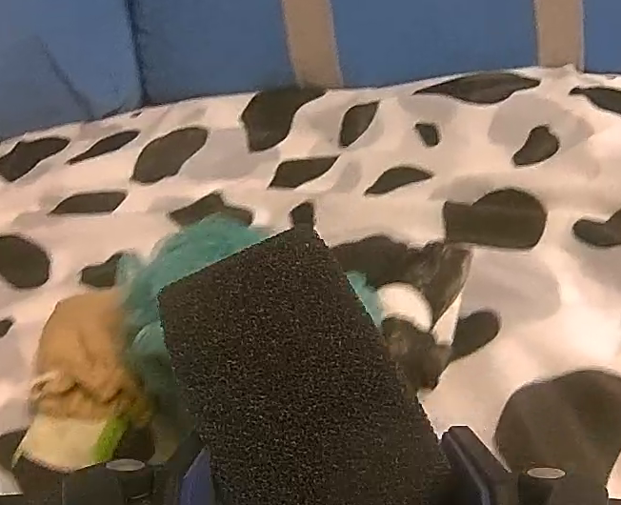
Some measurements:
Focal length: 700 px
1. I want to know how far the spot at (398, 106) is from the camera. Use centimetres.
58.7
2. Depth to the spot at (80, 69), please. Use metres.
0.682
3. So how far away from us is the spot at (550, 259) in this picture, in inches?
16.2
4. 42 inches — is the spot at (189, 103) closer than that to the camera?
Yes.
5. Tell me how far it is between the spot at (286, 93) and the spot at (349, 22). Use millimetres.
89
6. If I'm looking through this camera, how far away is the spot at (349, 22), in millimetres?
611
